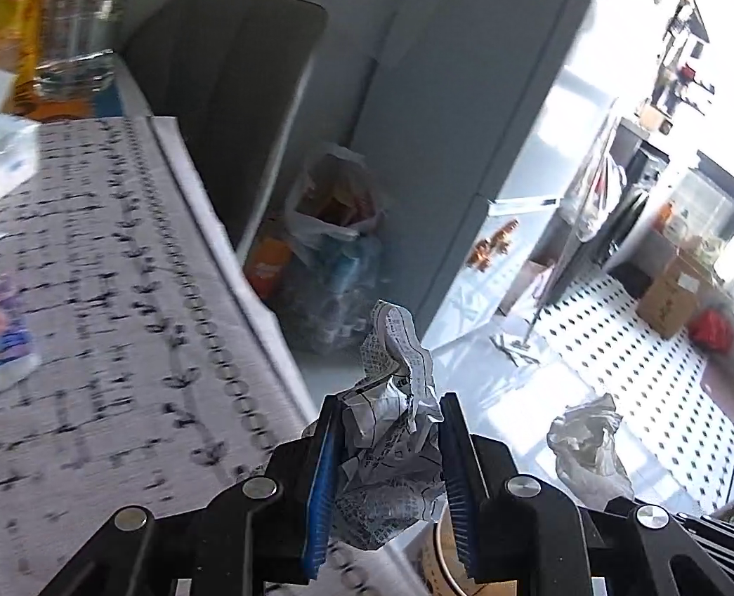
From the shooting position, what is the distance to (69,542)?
0.429 feet

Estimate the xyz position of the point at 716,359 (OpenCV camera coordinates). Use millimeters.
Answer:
(2299, 411, 2148)

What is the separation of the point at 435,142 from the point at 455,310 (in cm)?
50.2

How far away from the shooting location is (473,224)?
1034 mm

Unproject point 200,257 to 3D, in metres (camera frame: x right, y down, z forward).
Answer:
(-0.121, -0.029, 0.297)

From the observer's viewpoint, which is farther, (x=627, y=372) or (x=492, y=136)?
(x=627, y=372)

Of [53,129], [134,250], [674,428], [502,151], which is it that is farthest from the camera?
[674,428]

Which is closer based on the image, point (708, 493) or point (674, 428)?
point (708, 493)

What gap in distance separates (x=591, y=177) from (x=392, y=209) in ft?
2.391

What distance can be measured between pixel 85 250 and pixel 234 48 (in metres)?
0.647

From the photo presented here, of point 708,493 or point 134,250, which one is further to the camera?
point 708,493

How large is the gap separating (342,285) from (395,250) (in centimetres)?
21.5

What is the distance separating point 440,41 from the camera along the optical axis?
3.089ft

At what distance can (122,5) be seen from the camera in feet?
2.031

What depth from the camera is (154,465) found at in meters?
0.176

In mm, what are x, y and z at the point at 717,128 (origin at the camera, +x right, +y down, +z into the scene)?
(2273, -1120, 1966)

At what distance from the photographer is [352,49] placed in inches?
41.50

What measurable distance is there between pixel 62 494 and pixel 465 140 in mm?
1030

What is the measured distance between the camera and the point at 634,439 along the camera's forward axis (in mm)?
1353

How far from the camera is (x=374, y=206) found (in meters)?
1.209

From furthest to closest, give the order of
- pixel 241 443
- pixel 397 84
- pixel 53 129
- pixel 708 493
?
pixel 708 493
pixel 397 84
pixel 53 129
pixel 241 443

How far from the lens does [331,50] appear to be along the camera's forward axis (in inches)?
40.45

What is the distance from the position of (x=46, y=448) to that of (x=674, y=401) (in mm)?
2232
